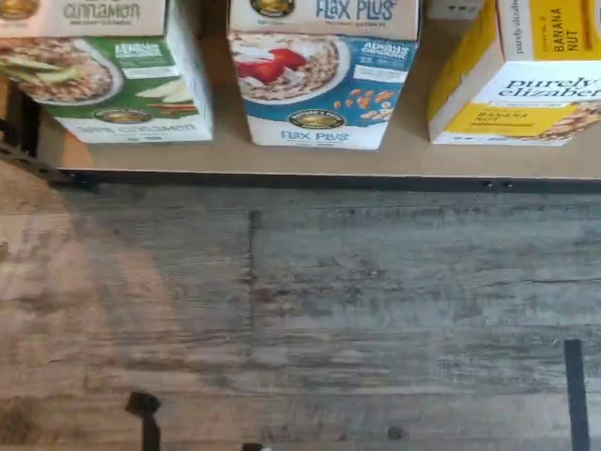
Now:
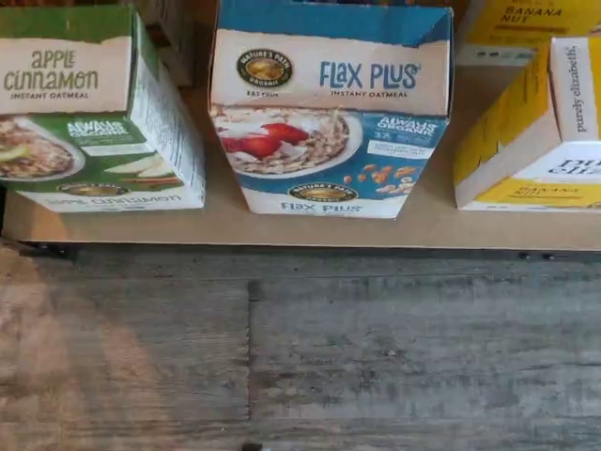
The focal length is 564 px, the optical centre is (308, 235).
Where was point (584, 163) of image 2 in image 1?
[526, 84]
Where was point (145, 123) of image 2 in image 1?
[174, 48]
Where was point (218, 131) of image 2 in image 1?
[234, 55]
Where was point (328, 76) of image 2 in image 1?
[322, 9]
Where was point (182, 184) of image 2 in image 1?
[197, 113]
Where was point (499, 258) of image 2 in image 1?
[467, 191]
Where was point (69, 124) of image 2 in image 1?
[117, 46]
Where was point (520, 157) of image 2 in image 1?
[477, 82]
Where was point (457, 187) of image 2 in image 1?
[430, 123]
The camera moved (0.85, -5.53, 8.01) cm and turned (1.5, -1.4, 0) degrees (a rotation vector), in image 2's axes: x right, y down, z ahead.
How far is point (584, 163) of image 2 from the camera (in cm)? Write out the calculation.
Match in image 1: (526, 84)
Lens distortion: small
Corrected for the turn = (526, 84) rotated by (-1.5, 1.4, 0) degrees = (540, 98)
Disparity in y = 98 - 163 = -65 px
Pixels from centre = 98 - 235 = -137 px
Depth = (focal length * move down - pixels from centre * move ahead) / disparity = (564 * (-5.53) - (-137) * 8.01) / (-65) = (-3118.92 - (-1097.37)) / (-65) = -2021.55 / (-65) = 31.1 cm
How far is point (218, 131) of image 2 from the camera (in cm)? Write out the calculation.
Match in image 1: (234, 55)
Lens distortion: small
Corrected for the turn = (234, 55) rotated by (-1.5, 1.4, 0) degrees = (249, 72)
Disparity in y = 72 - 131 = -59 px
Pixels from centre = 72 - 235 = -163 px
Depth = (focal length * move down - pixels from centre * move ahead) / disparity = (564 * (-5.53) - (-163) * 8.01) / (-59) = (-3118.92 - (-1305.63)) / (-59) = -1813.29 / (-59) = 30.7 cm
